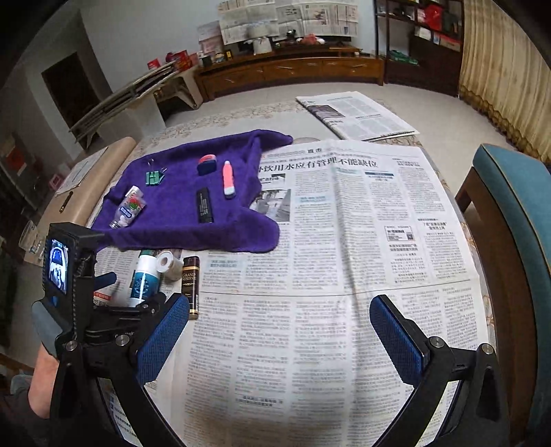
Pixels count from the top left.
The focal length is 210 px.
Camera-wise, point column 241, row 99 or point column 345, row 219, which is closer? point column 345, row 219
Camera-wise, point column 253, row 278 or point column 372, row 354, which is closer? point column 372, row 354
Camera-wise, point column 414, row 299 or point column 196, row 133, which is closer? point column 414, row 299
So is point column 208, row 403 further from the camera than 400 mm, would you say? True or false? false
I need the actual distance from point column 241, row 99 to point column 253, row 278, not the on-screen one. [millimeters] 1917 mm
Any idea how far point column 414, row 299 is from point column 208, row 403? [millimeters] 247 mm
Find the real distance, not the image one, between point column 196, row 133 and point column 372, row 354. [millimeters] 577 mm
